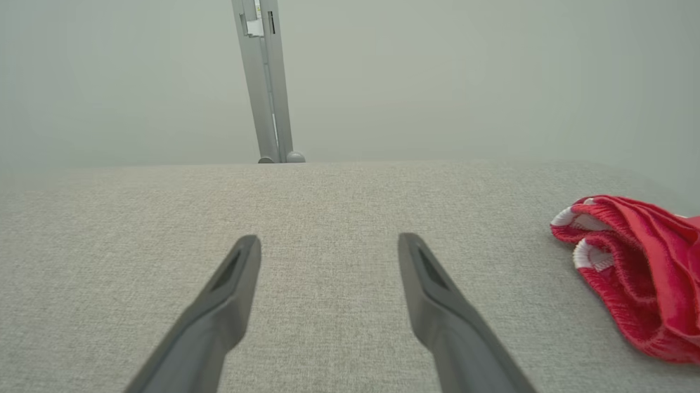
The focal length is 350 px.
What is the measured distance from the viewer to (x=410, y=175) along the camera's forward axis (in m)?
0.390

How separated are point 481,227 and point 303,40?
48.5 centimetres

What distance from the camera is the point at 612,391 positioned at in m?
0.183

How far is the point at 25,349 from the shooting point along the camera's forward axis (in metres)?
0.186

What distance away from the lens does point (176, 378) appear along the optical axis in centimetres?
5.9

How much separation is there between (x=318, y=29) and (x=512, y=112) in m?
0.389

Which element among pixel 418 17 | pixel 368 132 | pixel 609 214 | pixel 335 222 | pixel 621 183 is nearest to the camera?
pixel 609 214

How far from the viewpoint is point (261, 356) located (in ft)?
0.623

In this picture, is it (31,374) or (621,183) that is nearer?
(31,374)

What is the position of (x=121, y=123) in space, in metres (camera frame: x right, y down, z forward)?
(-0.477, -0.154, 0.687)

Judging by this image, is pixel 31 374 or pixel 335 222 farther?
pixel 335 222

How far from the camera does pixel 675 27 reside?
1.976 feet

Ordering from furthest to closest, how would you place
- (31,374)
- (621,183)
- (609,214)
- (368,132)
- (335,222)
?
(368,132) > (621,183) > (335,222) > (609,214) > (31,374)

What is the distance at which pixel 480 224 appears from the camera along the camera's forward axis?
0.300 meters

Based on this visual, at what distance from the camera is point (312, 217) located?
30.6 centimetres

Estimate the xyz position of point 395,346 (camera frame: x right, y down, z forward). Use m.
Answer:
(0.026, 0.087, 0.200)

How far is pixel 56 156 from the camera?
2.389 feet

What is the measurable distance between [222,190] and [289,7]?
40.0cm

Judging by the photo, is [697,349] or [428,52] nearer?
[697,349]

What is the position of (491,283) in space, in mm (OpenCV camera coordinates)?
(96, 60, 244)

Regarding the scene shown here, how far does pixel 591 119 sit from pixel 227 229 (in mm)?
704

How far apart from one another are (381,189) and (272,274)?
156 mm

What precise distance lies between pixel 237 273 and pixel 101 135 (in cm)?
81.3
